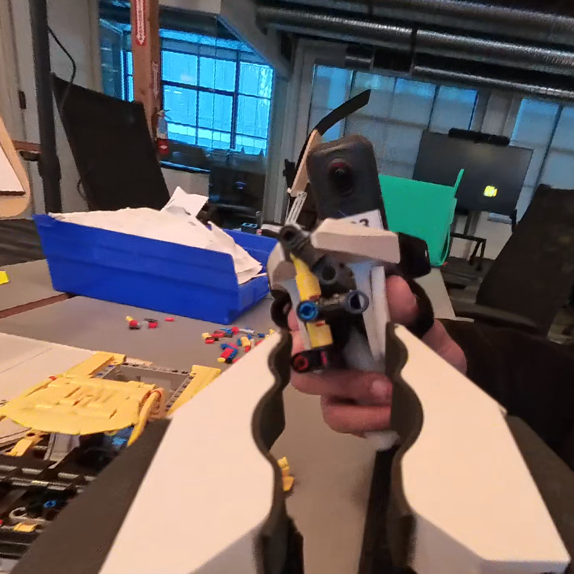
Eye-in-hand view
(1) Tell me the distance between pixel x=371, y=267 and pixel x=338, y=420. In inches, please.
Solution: ~3.9 in.
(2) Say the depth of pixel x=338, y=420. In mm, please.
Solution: ~232 mm.
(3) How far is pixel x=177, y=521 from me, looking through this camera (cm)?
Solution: ~6.7 cm.
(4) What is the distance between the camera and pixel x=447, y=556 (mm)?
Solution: ~57 mm.
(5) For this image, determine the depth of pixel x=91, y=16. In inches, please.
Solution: ~224.8 in.
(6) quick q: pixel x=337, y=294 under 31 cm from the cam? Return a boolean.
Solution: True
